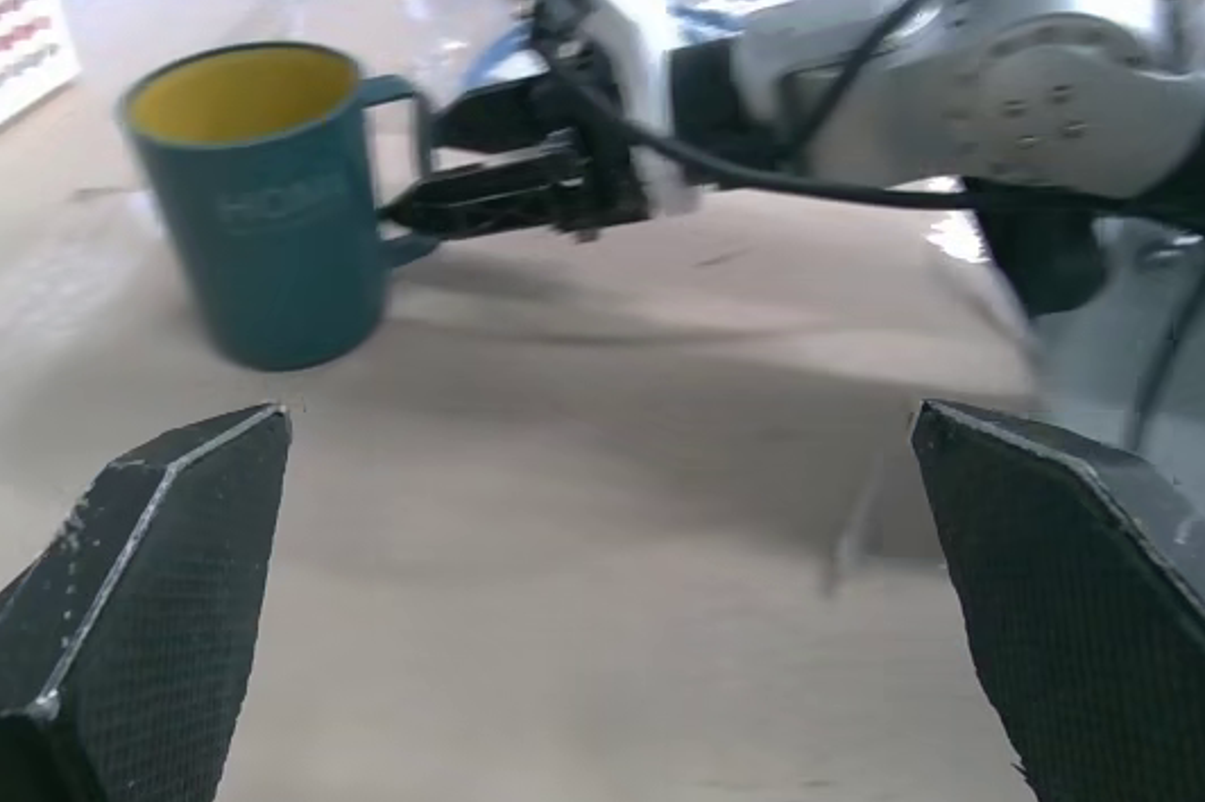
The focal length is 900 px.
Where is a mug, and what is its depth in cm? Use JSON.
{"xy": [261, 195], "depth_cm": 28.3}
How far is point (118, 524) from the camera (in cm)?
6.8
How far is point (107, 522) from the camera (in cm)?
6.9
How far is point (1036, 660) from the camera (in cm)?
7.8
